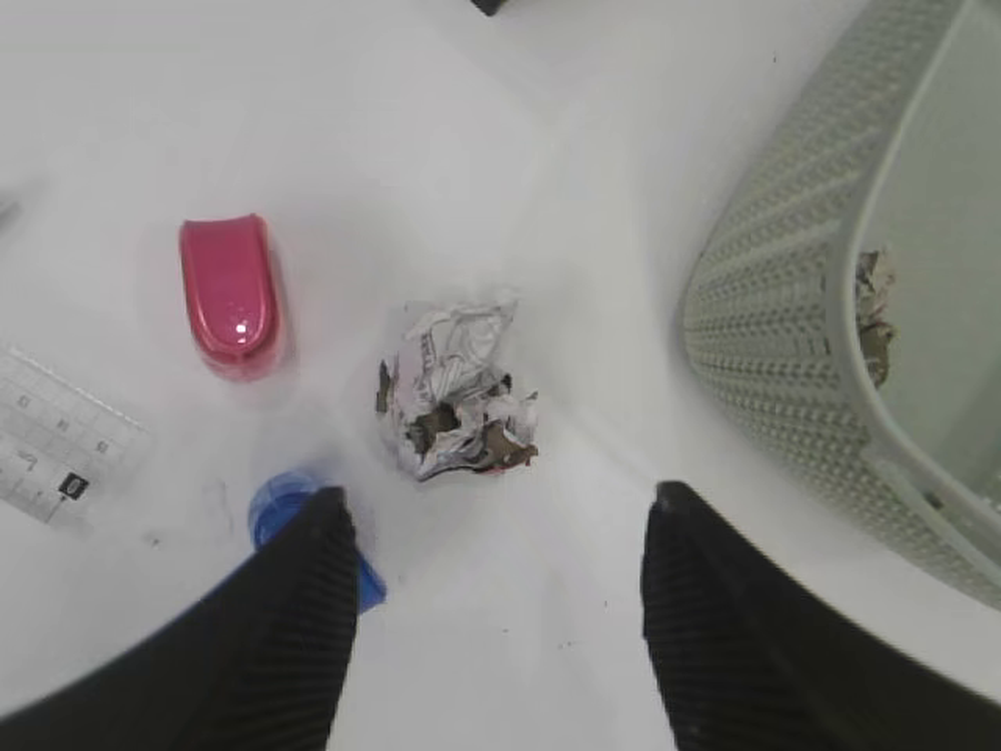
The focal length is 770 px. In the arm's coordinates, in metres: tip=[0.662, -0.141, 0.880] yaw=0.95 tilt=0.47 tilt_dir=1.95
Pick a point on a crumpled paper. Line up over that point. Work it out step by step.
Crumpled paper: at (457, 390)
Spot straight below the gripper: (413, 439)
Error right in the image: about 0.011 m
Error up in the image: about 0.013 m
Image right, in the arm's axes = (cos(yaw), sin(yaw)) = (cos(0.95), sin(0.95)) = (0.582, 0.813)
Image up, in the arm's axes = (-sin(yaw), cos(yaw)) = (-0.813, 0.582)
Move = error right * image right + error up * image up = 0.011 * (0.582, 0.813) + 0.013 * (-0.813, 0.582) = (-0.004, 0.017) m
Goal = tip + move = (0.662, -0.141) + (-0.004, 0.017) = (0.658, -0.124) m
Distance to move = sqrt((-0.004)^2 + 0.017^2) = 0.017 m
Lined up before moving (within 0.02 m)? 0.017 < 0.02, so yes
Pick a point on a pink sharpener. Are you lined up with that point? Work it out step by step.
Pink sharpener: at (232, 293)
Spot straight below the gripper: (413, 439)
Error right in the image: about -0.041 m
Error up in the image: about 0.036 m
Image right, in the arm's axes = (cos(yaw), sin(yaw)) = (cos(0.95), sin(0.95)) = (0.582, 0.813)
Image up, in the arm's axes = (-sin(yaw), cos(yaw)) = (-0.813, 0.582)
Move = error right * image right + error up * image up = -0.041 * (0.582, 0.813) + 0.036 * (-0.813, 0.582) = (-0.053, -0.012) m
Goal = tip + move = (0.662, -0.141) + (-0.053, -0.012) = (0.609, -0.153) m
Distance to move = sqrt((-0.053)^2 + (-0.012)^2) = 0.054 m
Lined up (within 0.02 m)? 0.054 >= 0.02, so no
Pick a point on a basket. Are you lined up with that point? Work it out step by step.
Basket: at (781, 283)
Spot straight below the gripper: (413, 439)
Error right in the image: about 0.071 m
Error up in the image: about 0.037 m
Image right, in the arm's axes = (cos(yaw), sin(yaw)) = (cos(0.95), sin(0.95)) = (0.582, 0.813)
Image up, in the arm's axes = (-sin(yaw), cos(yaw)) = (-0.813, 0.582)
Move = error right * image right + error up * image up = 0.071 * (0.582, 0.813) + 0.037 * (-0.813, 0.582) = (0.011, 0.079) m
Goal = tip + move = (0.662, -0.141) + (0.011, 0.079) = (0.673, -0.062) m
Distance to move = sqrt(0.011^2 + 0.079^2) = 0.080 m
Lined up (within 0.02 m)? 0.080 >= 0.02, so no
